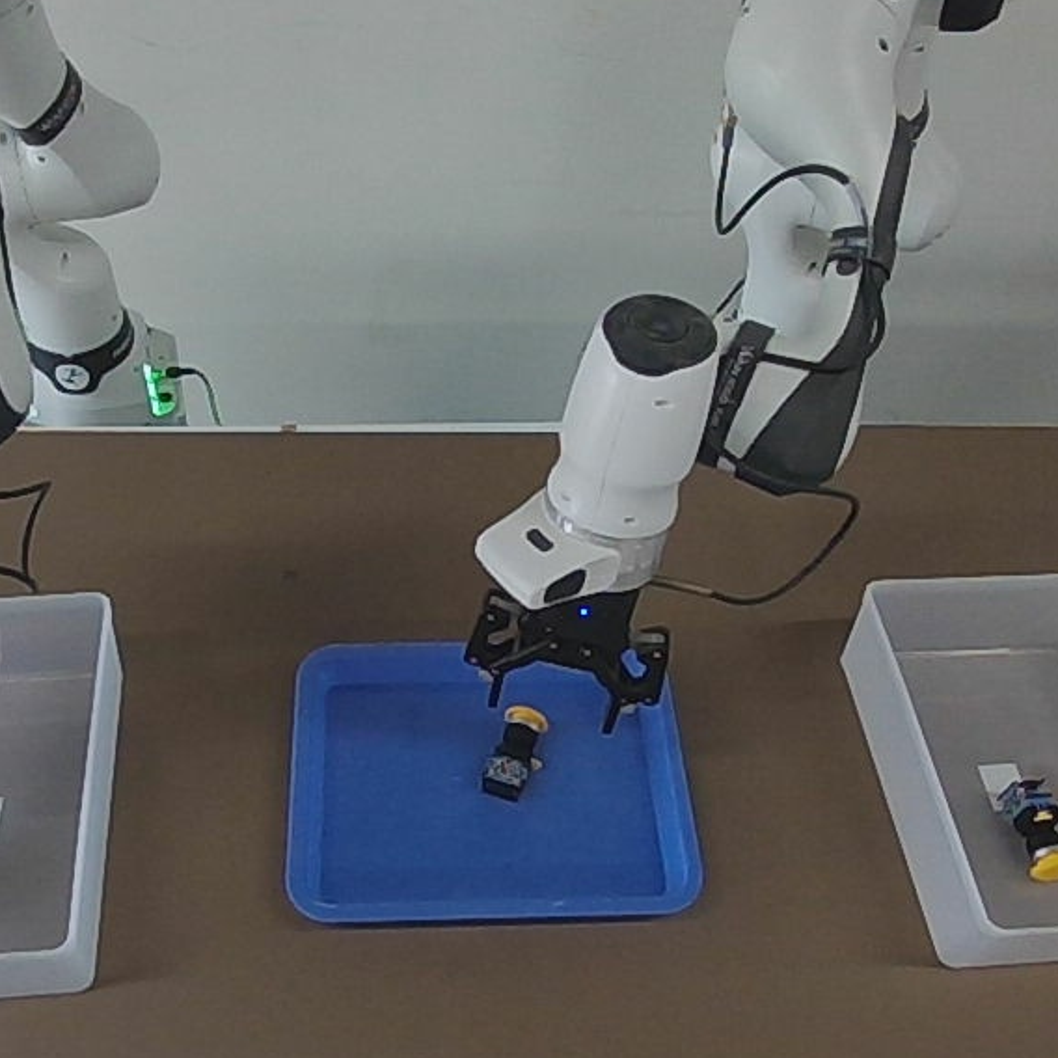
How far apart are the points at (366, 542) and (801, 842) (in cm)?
50.1
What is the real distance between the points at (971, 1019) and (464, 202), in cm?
134.2
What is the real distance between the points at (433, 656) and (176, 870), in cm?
29.2
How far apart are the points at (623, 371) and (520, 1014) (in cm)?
49.0
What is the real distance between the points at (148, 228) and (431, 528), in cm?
89.7
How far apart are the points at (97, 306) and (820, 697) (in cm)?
85.0
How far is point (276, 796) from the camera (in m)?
0.974
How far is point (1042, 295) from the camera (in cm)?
192.5
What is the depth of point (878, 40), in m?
0.731
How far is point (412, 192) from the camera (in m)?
1.706
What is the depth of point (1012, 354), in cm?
201.7
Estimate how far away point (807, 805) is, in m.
0.988
